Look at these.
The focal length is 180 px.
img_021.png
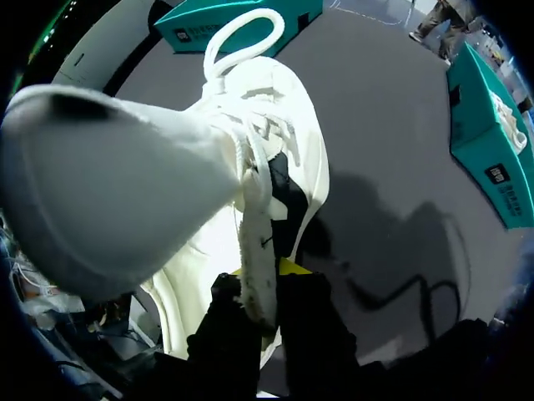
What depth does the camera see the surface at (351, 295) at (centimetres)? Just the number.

20.4

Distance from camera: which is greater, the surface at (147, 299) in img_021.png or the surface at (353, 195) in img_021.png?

surface at (147, 299) in img_021.png

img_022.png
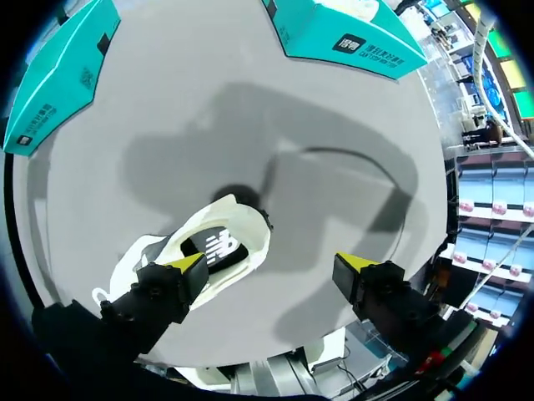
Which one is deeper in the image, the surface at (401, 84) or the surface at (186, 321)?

surface at (401, 84)

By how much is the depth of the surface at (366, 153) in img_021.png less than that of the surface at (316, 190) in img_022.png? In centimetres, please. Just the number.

5.6

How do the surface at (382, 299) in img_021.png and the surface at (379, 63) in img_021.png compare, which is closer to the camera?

surface at (382, 299) in img_021.png

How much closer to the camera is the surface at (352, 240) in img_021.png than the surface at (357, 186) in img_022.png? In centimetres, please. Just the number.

8.8

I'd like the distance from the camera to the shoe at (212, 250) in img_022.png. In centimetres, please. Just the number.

20.5

